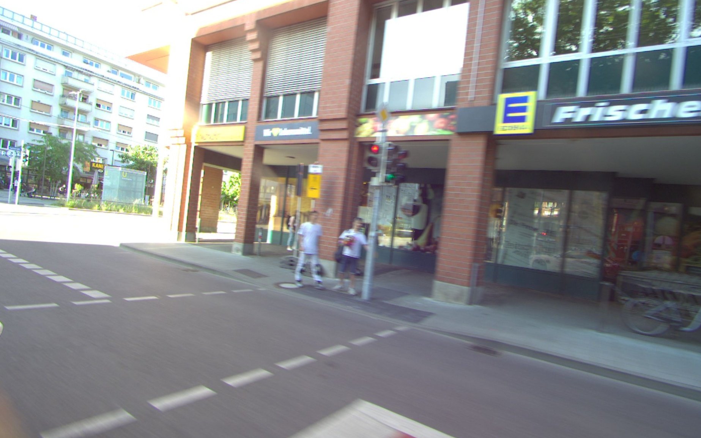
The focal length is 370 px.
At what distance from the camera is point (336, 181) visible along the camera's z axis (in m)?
10.4

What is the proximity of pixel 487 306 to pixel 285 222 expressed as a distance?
935 cm

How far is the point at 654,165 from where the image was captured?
9003 millimetres

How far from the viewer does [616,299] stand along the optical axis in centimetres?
1087

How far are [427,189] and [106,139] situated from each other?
2430 inches

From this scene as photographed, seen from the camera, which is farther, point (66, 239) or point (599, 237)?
point (66, 239)

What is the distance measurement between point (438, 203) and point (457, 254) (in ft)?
16.2

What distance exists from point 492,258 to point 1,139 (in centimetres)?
6232

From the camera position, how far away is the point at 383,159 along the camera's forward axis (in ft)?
27.2

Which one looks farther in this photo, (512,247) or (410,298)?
(512,247)

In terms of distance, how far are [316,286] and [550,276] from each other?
7050 millimetres

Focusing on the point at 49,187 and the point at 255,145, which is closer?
the point at 255,145

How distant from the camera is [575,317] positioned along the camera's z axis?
26.3 feet

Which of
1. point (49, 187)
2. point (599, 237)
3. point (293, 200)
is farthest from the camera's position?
point (49, 187)

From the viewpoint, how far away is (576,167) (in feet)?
33.8

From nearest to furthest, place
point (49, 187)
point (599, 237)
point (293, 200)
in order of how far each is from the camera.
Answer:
point (599, 237), point (293, 200), point (49, 187)

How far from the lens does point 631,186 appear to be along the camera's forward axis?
10895 mm

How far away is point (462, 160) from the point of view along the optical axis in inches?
335

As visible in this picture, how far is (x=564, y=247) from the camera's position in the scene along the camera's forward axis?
10901 mm

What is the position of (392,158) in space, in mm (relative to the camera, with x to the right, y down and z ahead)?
(896, -1233, 7989)

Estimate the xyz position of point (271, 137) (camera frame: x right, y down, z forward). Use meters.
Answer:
(-2.57, -2.54, 12.27)

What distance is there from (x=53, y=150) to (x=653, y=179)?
2090 inches

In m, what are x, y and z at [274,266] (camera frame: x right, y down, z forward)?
(-2.28, 1.37, 11.22)
